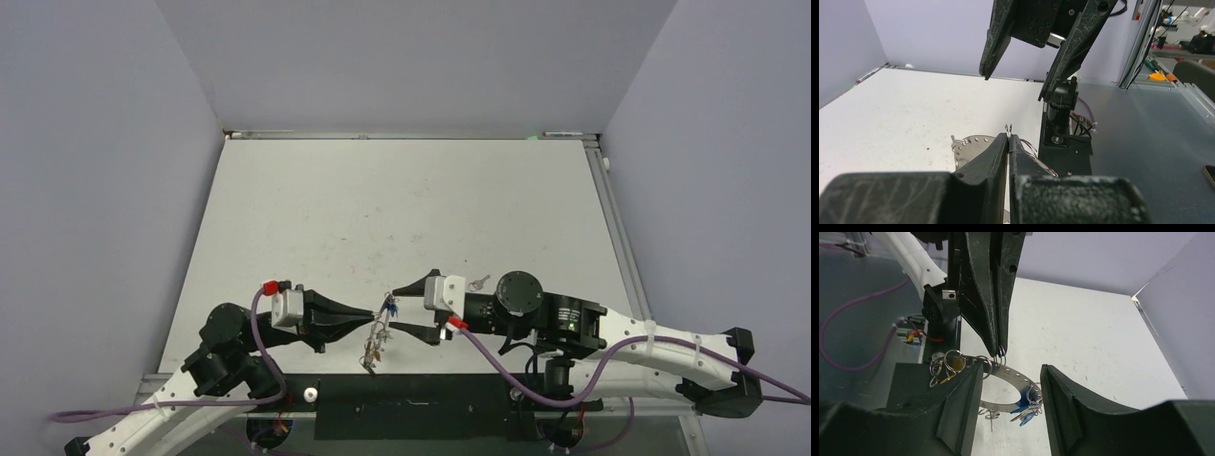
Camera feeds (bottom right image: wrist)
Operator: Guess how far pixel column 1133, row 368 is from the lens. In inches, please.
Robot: ~25.2 in.
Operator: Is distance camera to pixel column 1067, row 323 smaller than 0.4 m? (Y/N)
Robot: N.
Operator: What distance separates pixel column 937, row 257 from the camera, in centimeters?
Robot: ~61.0 cm.
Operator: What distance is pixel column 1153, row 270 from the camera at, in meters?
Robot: ~0.792 m.
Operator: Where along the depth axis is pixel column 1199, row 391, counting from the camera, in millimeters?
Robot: ~645 mm.
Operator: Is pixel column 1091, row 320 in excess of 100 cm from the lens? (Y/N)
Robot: N.
